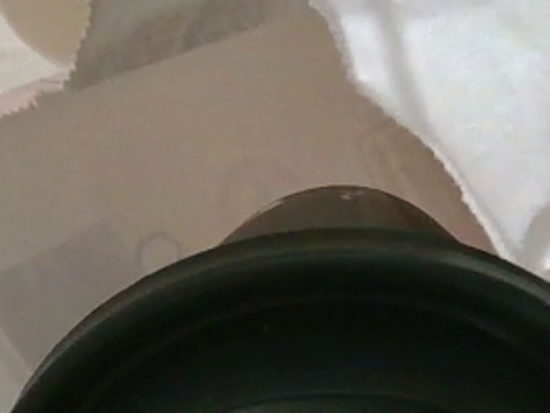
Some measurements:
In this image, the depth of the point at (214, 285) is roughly 0.08 metres.
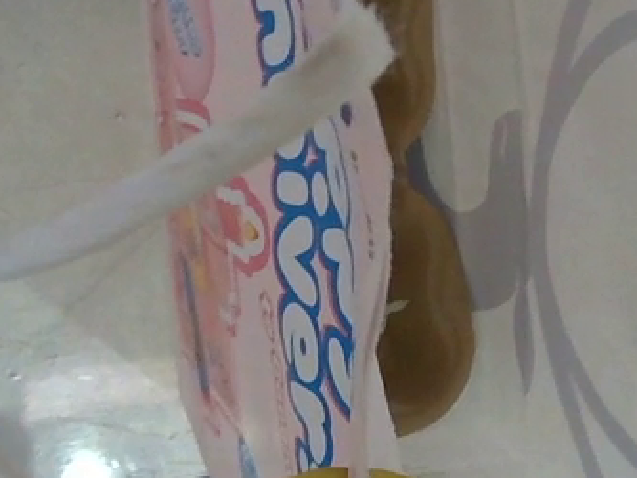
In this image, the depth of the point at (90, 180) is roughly 0.33 metres.
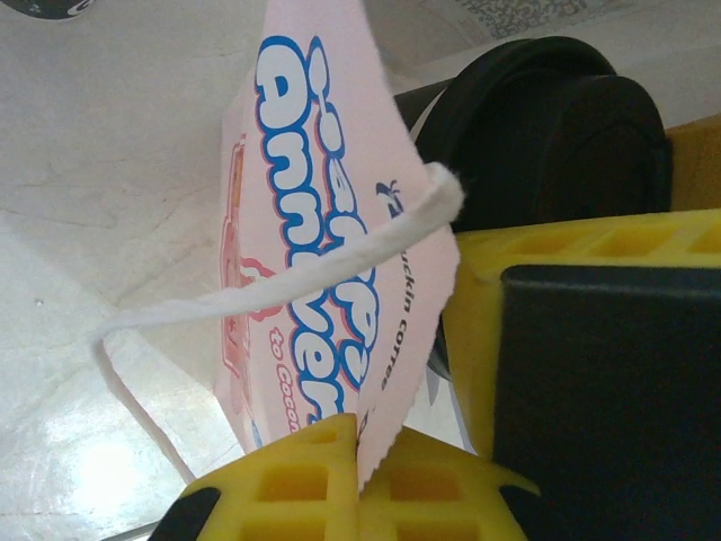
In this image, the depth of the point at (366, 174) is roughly 0.08 metres.
